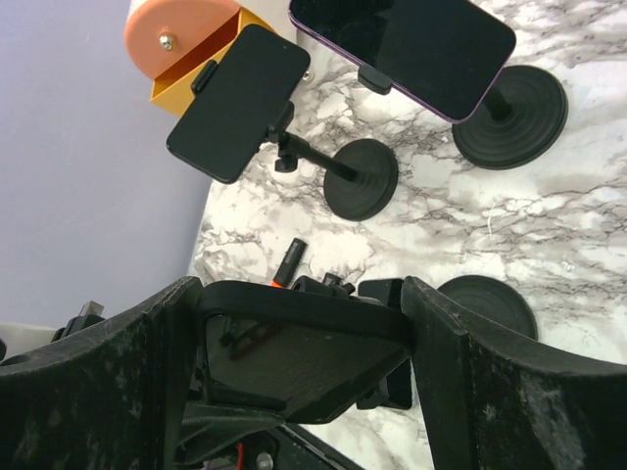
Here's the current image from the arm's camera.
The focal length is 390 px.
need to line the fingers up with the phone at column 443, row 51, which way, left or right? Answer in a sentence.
To center on the phone at column 443, row 51, the arm must translate right.
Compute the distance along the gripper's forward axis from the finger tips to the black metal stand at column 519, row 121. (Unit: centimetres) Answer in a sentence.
The remaining forward travel before the fingers are even with the black metal stand at column 519, row 121 is 25.6 centimetres.
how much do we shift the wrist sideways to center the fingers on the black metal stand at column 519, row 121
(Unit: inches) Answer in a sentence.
With respect to the gripper tips, the lateral displacement of the black metal stand at column 519, row 121 is 8.4 inches right.
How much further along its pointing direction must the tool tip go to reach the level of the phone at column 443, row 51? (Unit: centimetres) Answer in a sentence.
Moving straight along its axis, the tool tip reaches the level of the phone at column 443, row 51 after 18.0 centimetres.
